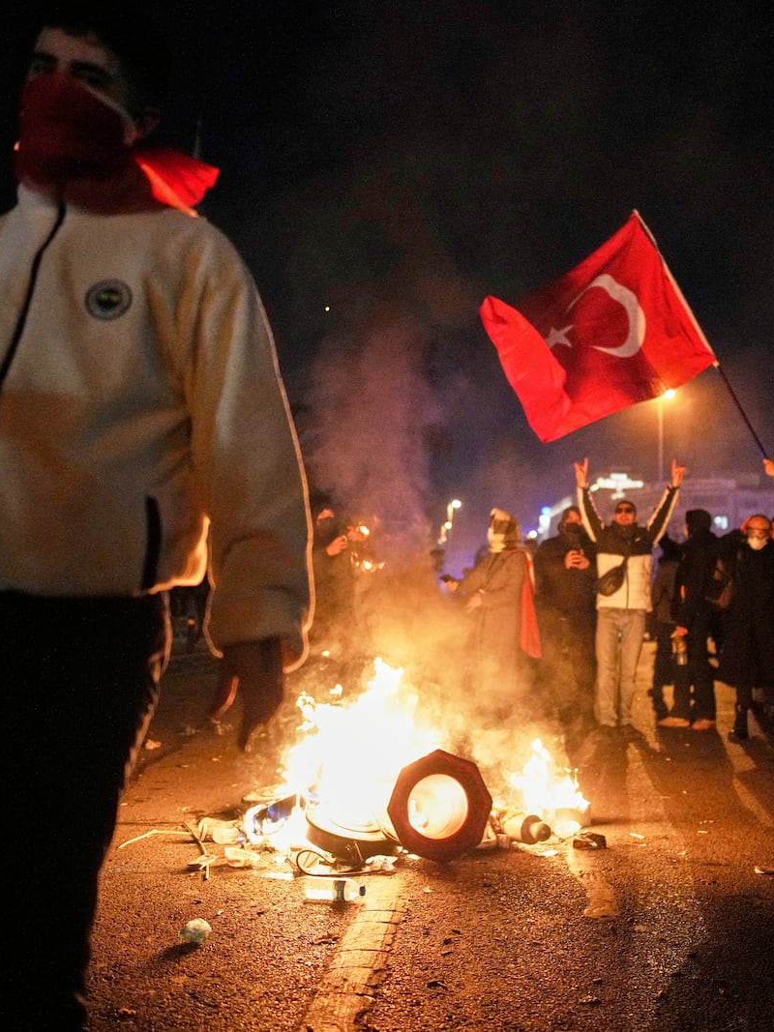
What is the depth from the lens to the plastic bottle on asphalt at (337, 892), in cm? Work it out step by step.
Edge pixels: (303, 890), (365, 890)
Actual span across the view ≈ 28.5 cm
Span in pixels = 365 - 303 = 62 px
Focal length ≈ 890 px
Distance = focal length · actual span / span in pixels = 890 · 28.5 / 62 = 409.1 cm
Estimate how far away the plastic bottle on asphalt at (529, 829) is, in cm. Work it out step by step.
Edge pixels: (500, 821), (552, 834)
Actual span across the view ≈ 29.7 cm
Span in pixels = √((552 - 500)² + (834 - 821)²) = 54 px
Distance = focal length · actual span / span in pixels = 890 · 29.7 / 54 = 489.5 cm
